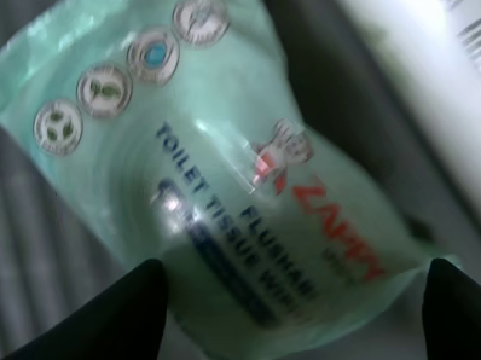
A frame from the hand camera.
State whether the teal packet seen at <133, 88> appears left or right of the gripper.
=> The answer is left.
